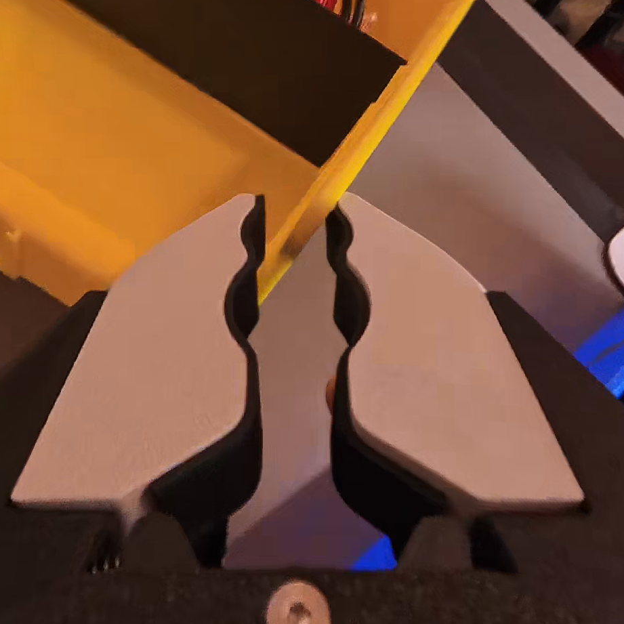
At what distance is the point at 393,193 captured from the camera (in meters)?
0.312

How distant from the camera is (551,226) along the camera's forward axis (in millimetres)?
357

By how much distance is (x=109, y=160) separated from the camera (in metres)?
0.221

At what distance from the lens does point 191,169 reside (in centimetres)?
23.6

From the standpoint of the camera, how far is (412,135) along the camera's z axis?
0.343 metres

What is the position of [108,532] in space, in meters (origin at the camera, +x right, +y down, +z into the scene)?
(-0.023, 0.024, 0.065)

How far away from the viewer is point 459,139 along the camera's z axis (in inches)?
14.23

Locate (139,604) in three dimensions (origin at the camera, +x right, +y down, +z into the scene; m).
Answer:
(-0.016, 0.026, 0.055)

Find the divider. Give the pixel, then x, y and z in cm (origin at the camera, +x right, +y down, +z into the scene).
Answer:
(183, 1), at (-5.8, -14.1, 22.5)

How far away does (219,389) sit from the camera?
79 mm

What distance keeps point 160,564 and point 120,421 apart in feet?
0.067

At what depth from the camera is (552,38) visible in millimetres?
490
